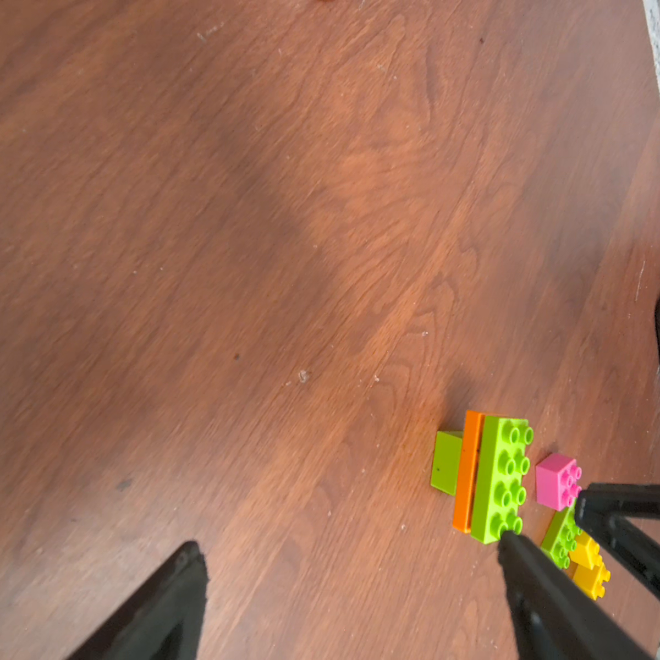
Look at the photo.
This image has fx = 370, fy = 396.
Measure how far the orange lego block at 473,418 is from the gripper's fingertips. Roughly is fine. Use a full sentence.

The distance from the fingertips to the orange lego block at 473,418 is 0.14 meters.

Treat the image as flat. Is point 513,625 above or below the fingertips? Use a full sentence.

Point 513,625 appears below the fingertips in the image.

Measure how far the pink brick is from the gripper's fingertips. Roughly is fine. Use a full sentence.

The distance from the fingertips to the pink brick is 0.26 meters.

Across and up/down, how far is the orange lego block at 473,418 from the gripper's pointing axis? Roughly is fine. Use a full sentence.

The alignment correction needed for the orange lego block at 473,418 in the gripper's frame is 0.07 meters to the right and 0.05 meters down.

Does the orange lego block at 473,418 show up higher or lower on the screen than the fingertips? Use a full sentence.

In the frame, the orange lego block at 473,418 appears higher than the fingertips.

